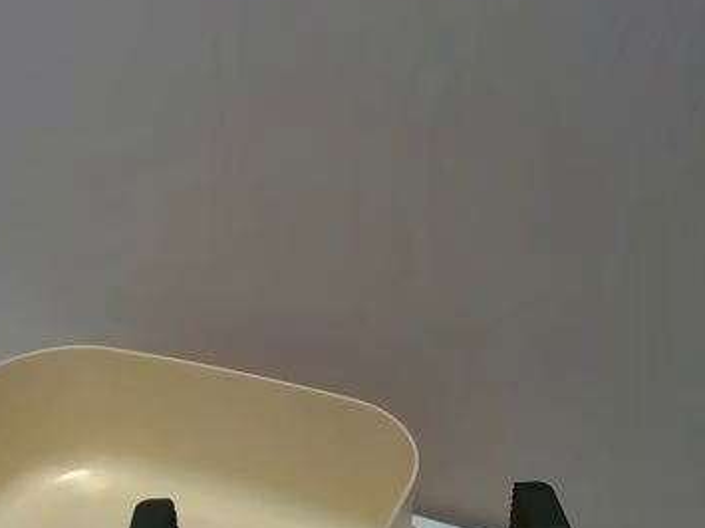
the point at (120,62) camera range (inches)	14.8
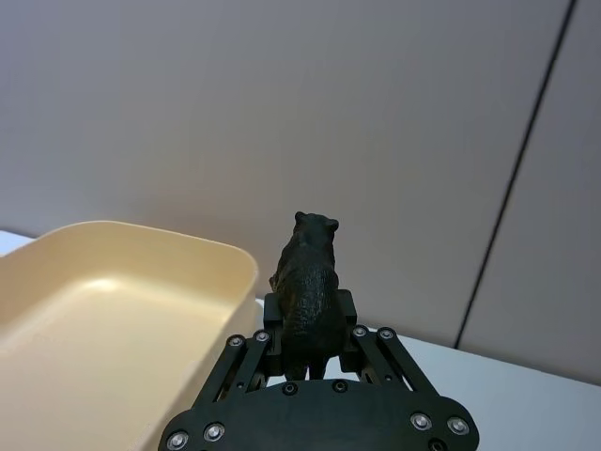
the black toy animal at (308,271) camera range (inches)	6.1
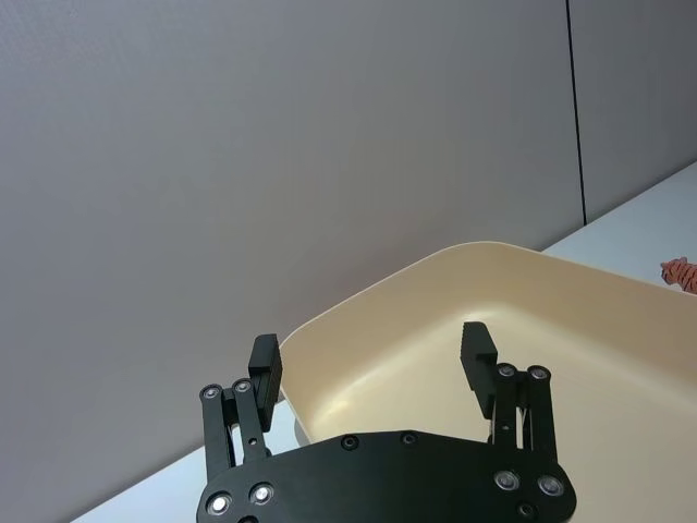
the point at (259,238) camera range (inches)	14.5
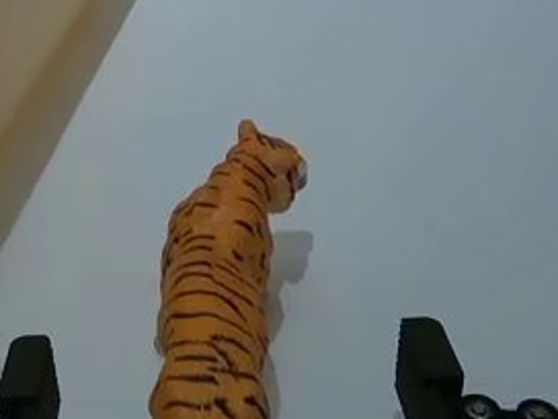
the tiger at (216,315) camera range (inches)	6.6
